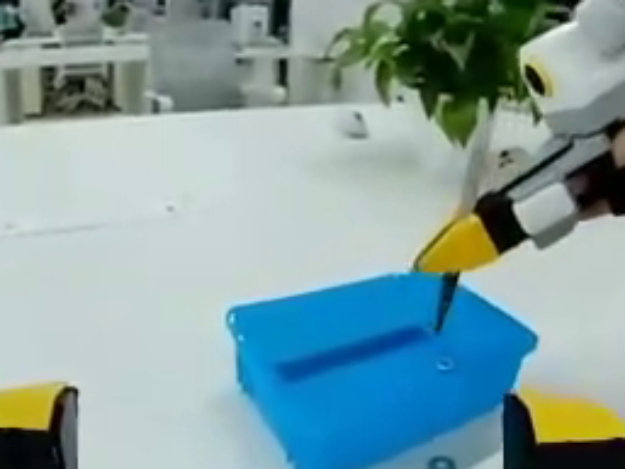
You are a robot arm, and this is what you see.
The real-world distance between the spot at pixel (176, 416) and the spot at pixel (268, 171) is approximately 511 millimetres.
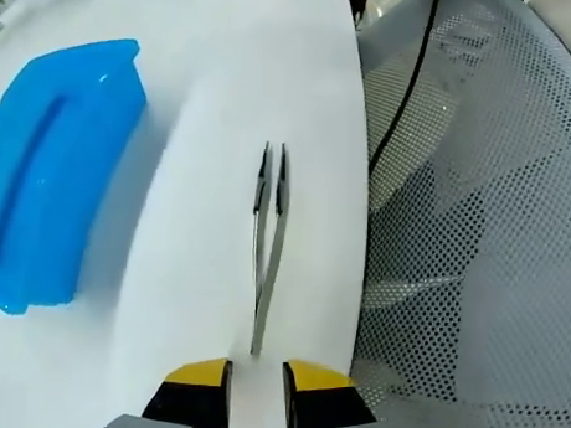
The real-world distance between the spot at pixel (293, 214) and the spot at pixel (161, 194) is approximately 78 millimetres.
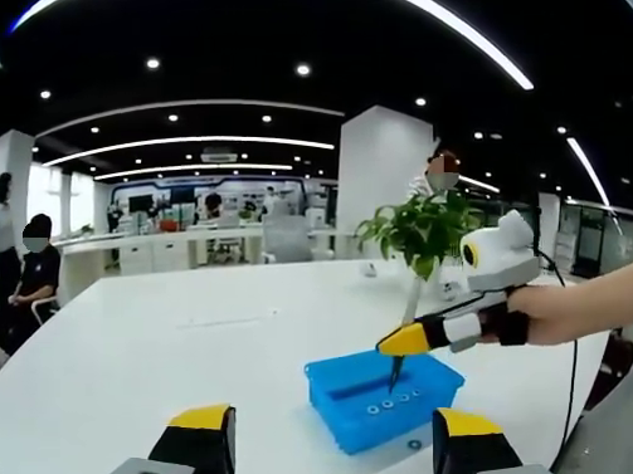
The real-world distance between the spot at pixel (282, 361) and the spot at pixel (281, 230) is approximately 1985 millimetres.
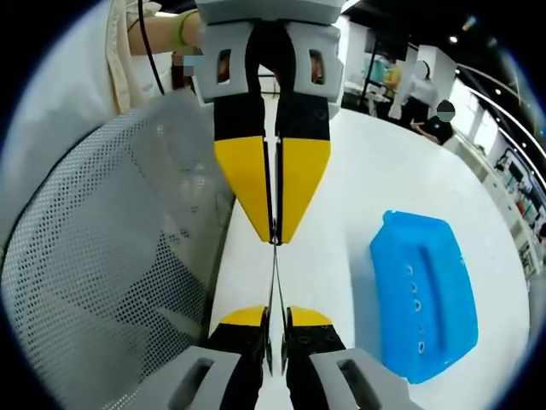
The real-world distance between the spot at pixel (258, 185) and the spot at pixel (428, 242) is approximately 248 millimetres.
